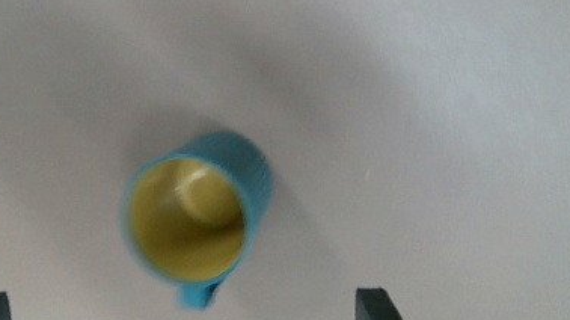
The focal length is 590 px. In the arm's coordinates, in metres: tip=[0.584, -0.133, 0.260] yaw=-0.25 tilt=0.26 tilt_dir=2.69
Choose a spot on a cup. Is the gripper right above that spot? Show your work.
Cup: pixel (193, 206)
Where the gripper would land: (296, 145)
Error right in the picture ≈ -0.076 m
Error up in the picture ≈ -0.046 m
Picture right, in the arm's axes = (cos(yaw), sin(yaw)) = (cos(-0.25), sin(-0.25)) = (0.969, -0.247)
Picture up, in the arm's axes = (-sin(yaw), cos(yaw)) = (0.247, 0.969)
Move = error right · picture right + error up · picture up = -0.076 · (0.969, -0.247) + (-0.046) · (0.247, 0.969) = (-0.085, -0.026) m
New position = tip + move = (0.584, -0.133) + (-0.085, -0.026) = (0.499, -0.159) m
Length of the move = √((-0.085)² + (-0.026)²) = 0.089 m
Lined up (within 0.02 m)? 0.089 ≥ 0.02, so no
